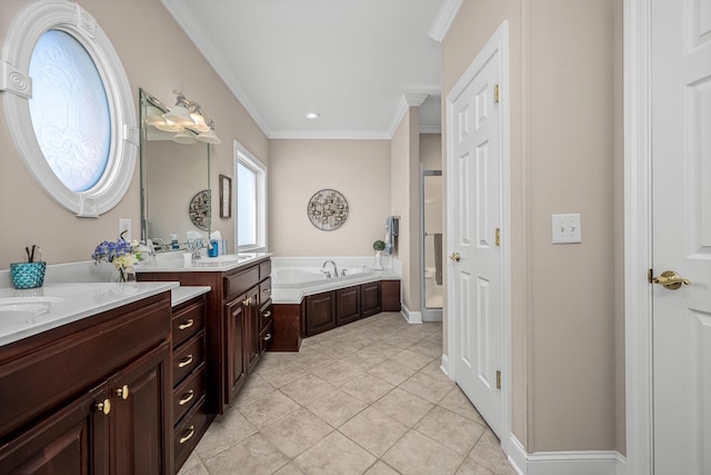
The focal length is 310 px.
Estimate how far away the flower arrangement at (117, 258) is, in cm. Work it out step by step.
Endpoints: (92, 253), (135, 277)
True span ≈ 21.4 cm
Span in pixels = √((135 - 92)² + (277 - 253)²) = 49 px
Distance = focal length · true span / span in pixels = 310 · 21.4 / 49 = 135.4 cm
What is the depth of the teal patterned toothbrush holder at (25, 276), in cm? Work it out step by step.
Endpoints: (10, 274), (45, 274)
True span ≈ 12.2 cm
Span in pixels = 45 - 10 = 35 px
Distance = focal length · true span / span in pixels = 310 · 12.2 / 35 = 108.1 cm
